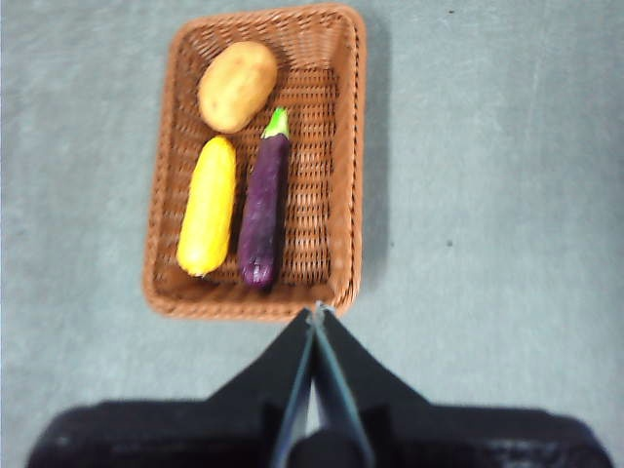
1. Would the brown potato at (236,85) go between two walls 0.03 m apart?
No
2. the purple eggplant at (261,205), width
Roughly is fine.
0.03 m
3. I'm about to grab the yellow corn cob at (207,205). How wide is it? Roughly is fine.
0.04 m
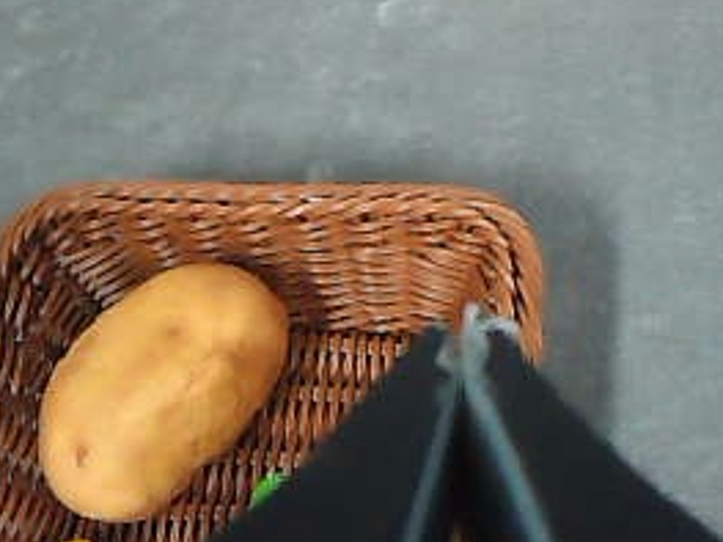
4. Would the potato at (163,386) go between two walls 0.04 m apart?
No
